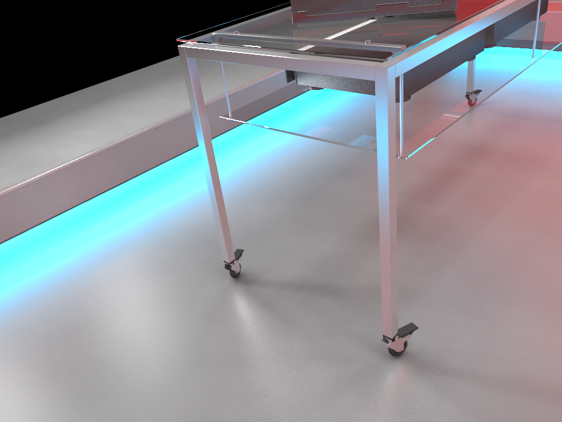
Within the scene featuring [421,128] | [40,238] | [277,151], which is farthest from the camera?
[277,151]

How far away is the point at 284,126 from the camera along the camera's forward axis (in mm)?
1241

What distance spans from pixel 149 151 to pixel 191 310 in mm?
814

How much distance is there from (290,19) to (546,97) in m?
1.73

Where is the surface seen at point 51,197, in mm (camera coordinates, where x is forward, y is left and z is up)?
(1797, 773, 47)

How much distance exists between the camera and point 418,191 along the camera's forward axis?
187cm

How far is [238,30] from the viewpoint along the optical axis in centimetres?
121

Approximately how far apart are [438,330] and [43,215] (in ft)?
4.30

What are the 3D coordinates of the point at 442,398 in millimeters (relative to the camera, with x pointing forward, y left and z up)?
(1115, -337, -392)

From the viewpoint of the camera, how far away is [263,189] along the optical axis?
203cm

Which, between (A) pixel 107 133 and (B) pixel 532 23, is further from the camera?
(A) pixel 107 133

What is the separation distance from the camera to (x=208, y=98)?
2.25m

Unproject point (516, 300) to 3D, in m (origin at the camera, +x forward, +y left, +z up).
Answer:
(1.34, -0.59, -0.23)

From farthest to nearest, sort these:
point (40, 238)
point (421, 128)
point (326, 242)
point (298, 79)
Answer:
point (40, 238) > point (326, 242) > point (298, 79) > point (421, 128)

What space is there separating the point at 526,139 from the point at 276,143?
103 cm

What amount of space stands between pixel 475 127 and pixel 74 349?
179cm

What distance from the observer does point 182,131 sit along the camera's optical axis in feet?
7.02

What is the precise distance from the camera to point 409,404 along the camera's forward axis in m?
1.11

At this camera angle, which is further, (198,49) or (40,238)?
(40,238)

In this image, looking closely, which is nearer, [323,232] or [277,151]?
[323,232]

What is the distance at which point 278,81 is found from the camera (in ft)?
8.14

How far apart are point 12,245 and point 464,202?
1567mm

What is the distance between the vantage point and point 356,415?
1105mm
